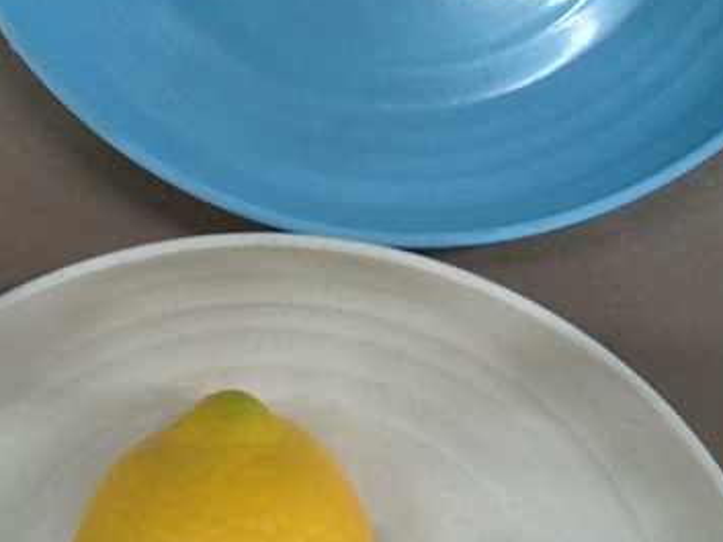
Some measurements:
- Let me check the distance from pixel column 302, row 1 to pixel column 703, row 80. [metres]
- Looks like 0.081 m.
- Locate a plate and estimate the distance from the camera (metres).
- column 562, row 422, 0.164 m
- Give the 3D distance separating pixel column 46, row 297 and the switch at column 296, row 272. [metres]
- There isn't a switch in this view.
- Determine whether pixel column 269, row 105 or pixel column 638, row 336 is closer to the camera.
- Pixel column 269, row 105 is closer.
